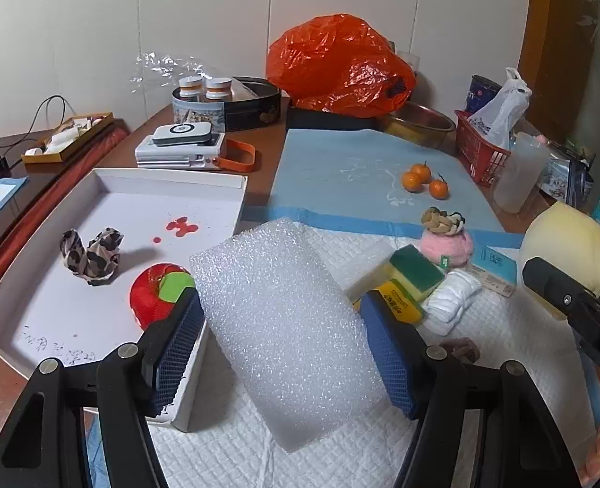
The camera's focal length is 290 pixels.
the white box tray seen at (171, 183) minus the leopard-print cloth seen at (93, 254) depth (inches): 5
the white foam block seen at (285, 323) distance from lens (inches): 4
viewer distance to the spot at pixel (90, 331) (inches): 9
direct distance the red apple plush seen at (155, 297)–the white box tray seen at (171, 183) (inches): 8
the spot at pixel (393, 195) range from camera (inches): 17
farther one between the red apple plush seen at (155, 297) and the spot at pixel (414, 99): spot at pixel (414, 99)
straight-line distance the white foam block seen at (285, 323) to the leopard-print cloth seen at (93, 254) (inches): 10
